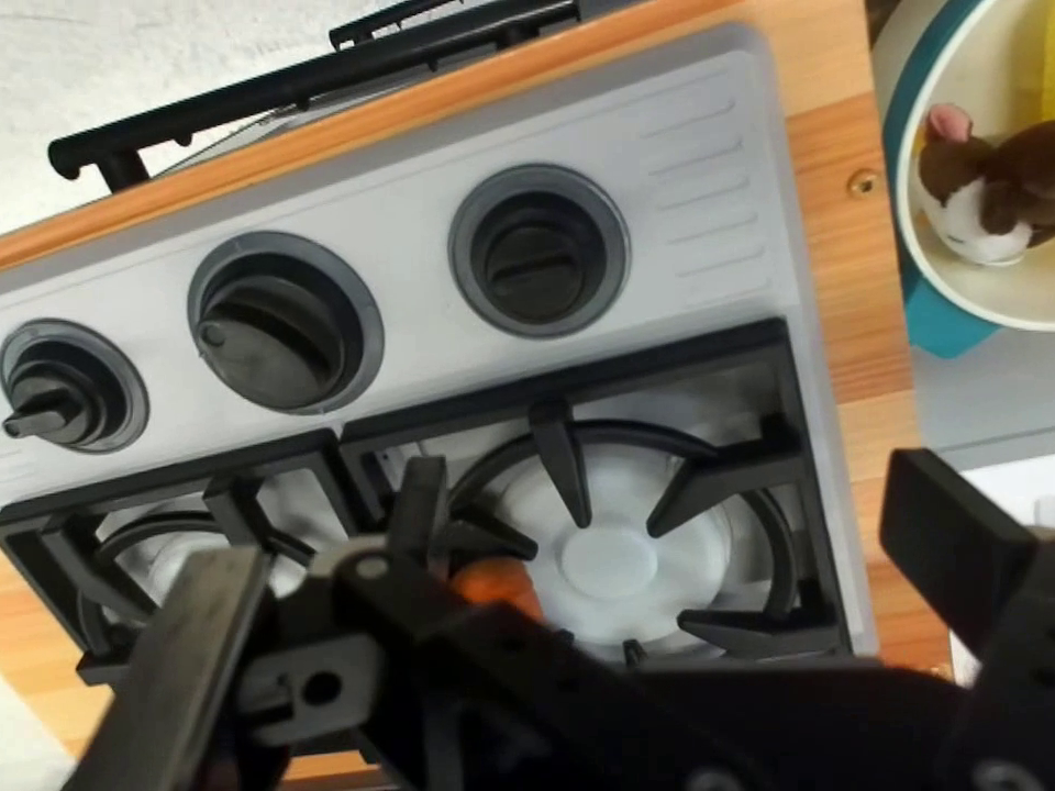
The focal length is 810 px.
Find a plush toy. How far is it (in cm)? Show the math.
Location: (1030, 188)
Opposite edges: (1022, 255), (1037, 124)
Size in the image = sqrt((1037 - 1022)^2 + (255 - 124)^2) = 132 px
True size: about 4.0 cm
Depth = focal length * true size / size in the image = 810 * 4.0 / 132 = 24.5 cm
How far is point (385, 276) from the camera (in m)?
0.23
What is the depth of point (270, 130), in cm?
24.2
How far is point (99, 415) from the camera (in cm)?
25.4
